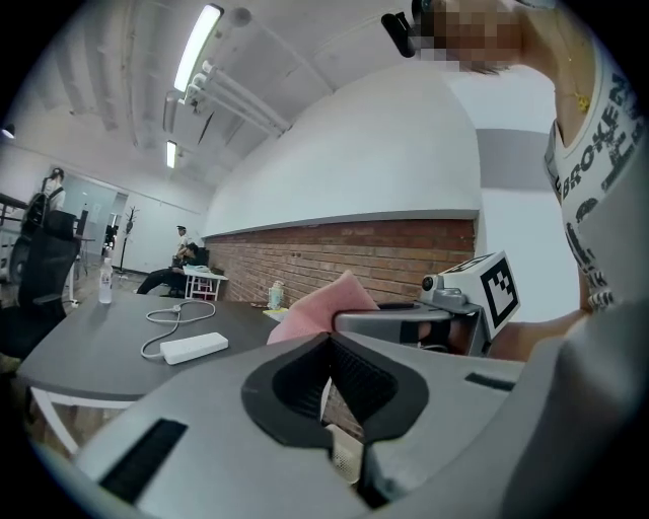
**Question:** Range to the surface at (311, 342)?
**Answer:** The camera is 3.7 in from the surface at (311, 342).

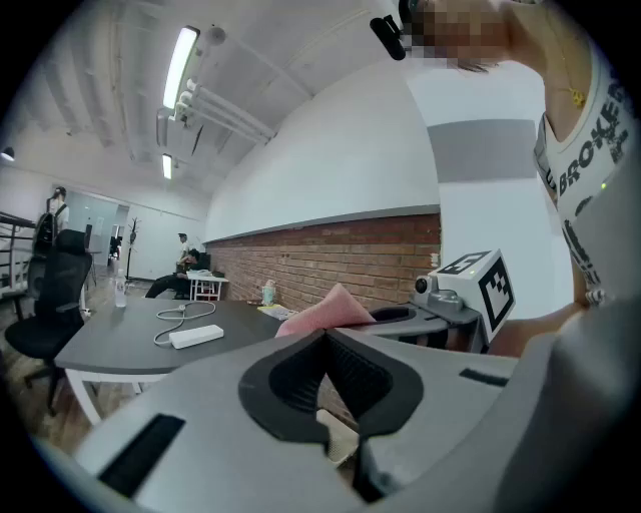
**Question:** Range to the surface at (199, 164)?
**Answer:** The camera is 113.9 in from the surface at (199, 164).

